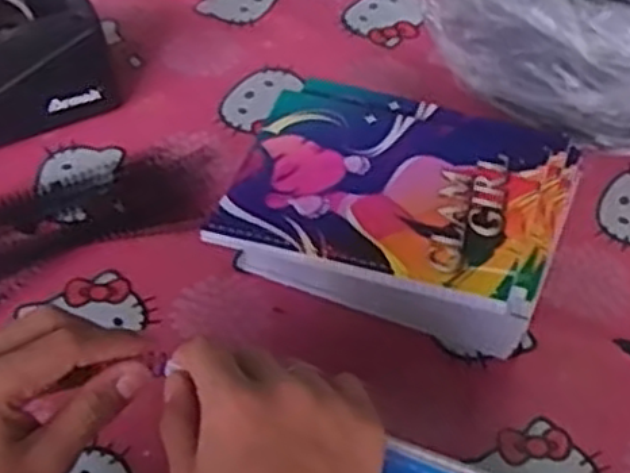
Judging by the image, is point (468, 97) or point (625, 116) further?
point (468, 97)

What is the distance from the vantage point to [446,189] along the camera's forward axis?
60.3cm

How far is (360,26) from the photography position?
0.847 m

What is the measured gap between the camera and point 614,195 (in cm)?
69.2

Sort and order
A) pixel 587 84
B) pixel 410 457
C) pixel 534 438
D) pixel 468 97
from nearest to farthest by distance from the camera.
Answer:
pixel 410 457, pixel 534 438, pixel 587 84, pixel 468 97

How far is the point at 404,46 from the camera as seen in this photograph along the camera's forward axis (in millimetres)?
824

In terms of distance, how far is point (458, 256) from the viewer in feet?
1.847

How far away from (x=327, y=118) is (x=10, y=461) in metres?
0.343

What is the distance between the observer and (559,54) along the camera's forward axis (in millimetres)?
677

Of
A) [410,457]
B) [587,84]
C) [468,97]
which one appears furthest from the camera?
[468,97]

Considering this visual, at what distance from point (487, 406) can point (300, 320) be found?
0.460 ft

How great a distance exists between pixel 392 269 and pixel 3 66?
356mm

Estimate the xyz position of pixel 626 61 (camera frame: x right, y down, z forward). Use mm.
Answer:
(225, -126, 652)

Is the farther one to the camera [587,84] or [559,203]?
[587,84]

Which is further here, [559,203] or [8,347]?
[559,203]

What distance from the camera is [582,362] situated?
0.599 meters

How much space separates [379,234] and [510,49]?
223mm

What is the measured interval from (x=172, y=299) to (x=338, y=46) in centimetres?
30.7

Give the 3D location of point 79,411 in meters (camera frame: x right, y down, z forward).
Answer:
(-0.109, 0.081, 0.422)

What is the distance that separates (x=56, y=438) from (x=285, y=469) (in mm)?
118

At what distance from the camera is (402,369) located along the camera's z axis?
0.600m

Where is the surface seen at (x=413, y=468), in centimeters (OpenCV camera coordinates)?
(4.4, 10.4, 40.1)

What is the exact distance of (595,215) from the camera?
2.223 ft
